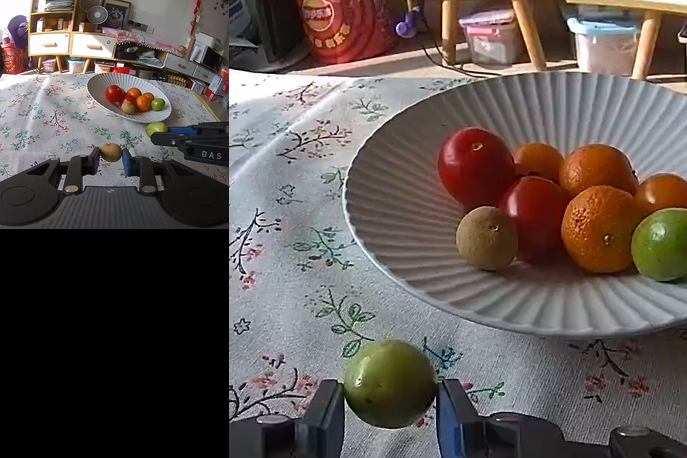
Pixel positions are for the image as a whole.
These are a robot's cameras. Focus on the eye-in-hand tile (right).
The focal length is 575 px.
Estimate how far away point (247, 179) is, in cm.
35.9
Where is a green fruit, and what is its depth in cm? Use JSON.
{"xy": [390, 383], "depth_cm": 13.5}
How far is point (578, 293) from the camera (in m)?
0.216
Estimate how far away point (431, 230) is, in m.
0.258
